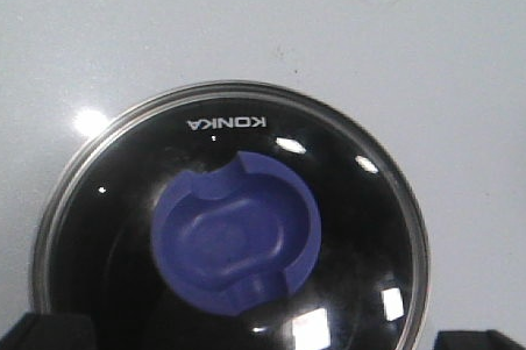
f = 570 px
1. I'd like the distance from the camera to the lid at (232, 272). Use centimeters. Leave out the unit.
19.6
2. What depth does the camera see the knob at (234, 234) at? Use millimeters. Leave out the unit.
199
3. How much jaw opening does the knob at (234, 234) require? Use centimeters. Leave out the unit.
5.8
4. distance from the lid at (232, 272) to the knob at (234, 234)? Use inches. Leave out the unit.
0.5
